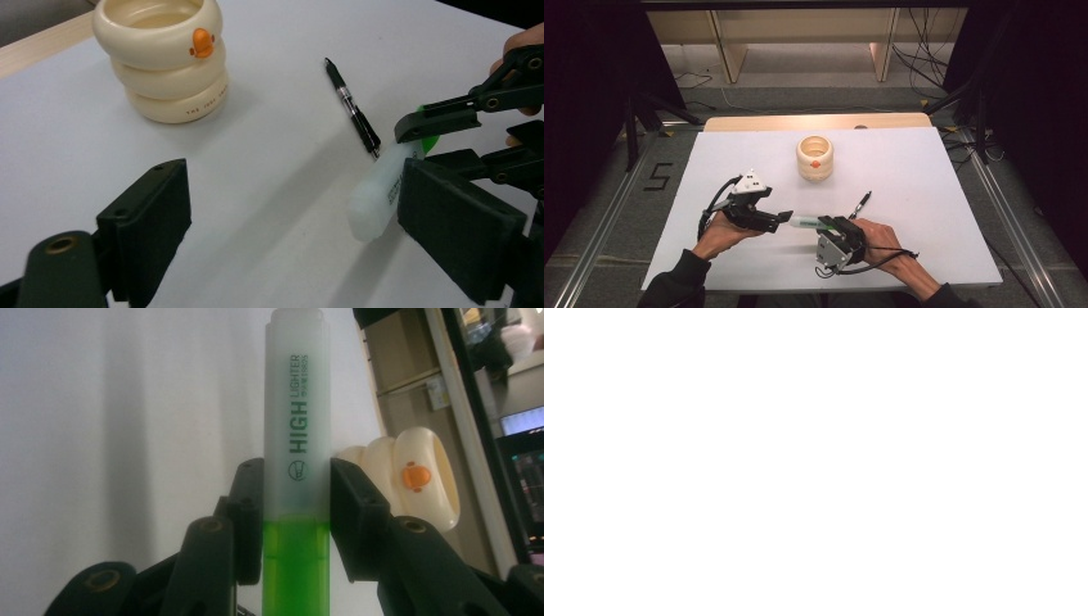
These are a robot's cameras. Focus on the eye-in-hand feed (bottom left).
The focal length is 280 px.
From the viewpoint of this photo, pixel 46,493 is eleven centimetres away.
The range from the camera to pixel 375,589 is thirty-one centimetres.
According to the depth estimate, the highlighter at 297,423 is eight centimetres from the camera.
